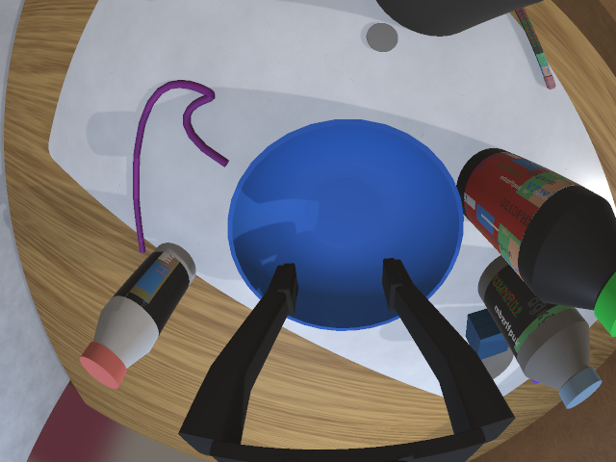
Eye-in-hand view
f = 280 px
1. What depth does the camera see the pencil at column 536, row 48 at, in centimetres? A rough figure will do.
Roughly 12 cm.
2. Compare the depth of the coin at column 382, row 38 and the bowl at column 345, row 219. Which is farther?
The bowl.
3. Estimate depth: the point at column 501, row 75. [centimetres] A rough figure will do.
Roughly 14 cm.
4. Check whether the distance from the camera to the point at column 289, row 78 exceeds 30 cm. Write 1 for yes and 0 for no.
0
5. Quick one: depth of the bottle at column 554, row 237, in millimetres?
Roughly 84 mm.
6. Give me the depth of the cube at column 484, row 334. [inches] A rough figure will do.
Roughly 8 in.
